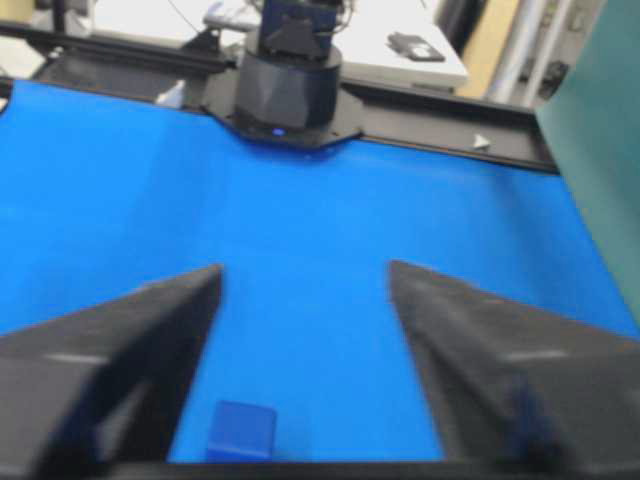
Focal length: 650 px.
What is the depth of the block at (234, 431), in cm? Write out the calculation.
Real size ~ 3.9 cm
Edge pixels: (210, 430), (275, 435)
Size in pixels = sqrt((275 - 210)**2 + (435 - 430)**2) = 65 px
Depth = focal length * real size / size in pixels = 650 * 3.9 / 65 = 39.0 cm
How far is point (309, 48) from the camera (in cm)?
74.3
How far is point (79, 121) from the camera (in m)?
0.723
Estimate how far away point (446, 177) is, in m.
0.765
